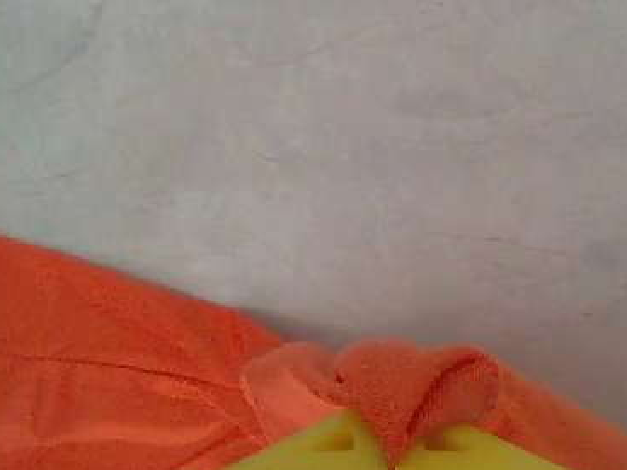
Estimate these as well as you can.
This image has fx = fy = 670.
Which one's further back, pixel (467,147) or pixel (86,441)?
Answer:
Pixel (86,441) is deeper.
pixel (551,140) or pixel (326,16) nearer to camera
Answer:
pixel (551,140)
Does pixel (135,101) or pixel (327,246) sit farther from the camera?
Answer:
That would be pixel (135,101).
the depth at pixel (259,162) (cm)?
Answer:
27.9 cm or so.
